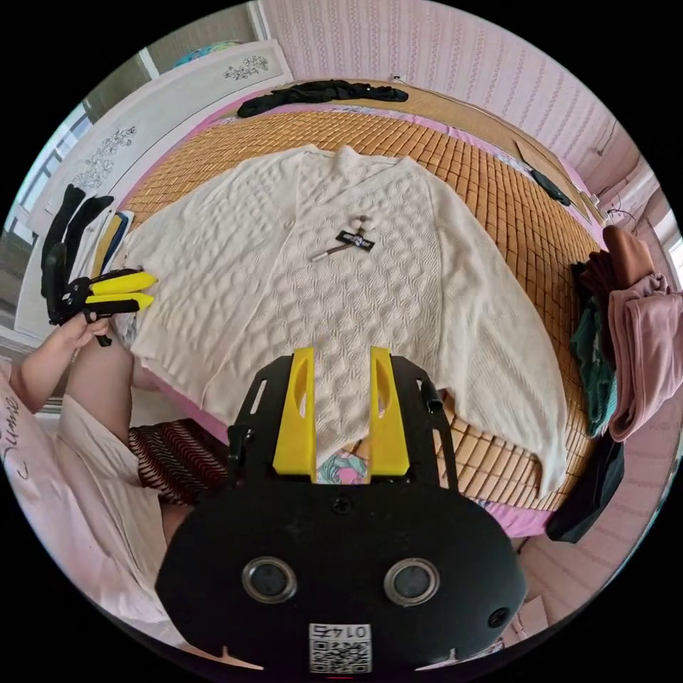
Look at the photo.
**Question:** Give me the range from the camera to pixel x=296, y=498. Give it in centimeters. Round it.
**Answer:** Estimated at 5 centimeters.

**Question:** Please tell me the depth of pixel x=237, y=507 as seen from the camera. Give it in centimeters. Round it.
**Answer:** About 4 centimeters.

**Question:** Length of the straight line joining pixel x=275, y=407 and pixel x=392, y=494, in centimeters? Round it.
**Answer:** Approximately 6 centimeters.

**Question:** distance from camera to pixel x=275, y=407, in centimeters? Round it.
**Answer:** Approximately 8 centimeters.

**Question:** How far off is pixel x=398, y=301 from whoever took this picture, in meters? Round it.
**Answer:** About 0.23 meters.

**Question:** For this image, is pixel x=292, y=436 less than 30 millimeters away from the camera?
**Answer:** no

